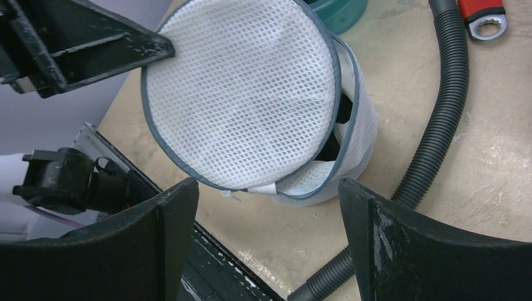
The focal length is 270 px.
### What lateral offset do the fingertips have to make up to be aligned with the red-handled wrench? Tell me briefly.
Just about 22.3 cm to the right.

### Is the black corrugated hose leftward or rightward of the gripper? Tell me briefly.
Right, as far as I can tell.

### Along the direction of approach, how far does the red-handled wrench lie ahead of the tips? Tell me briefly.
Estimated 20.3 cm.

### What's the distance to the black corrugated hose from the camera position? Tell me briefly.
26.5 cm, roughly.

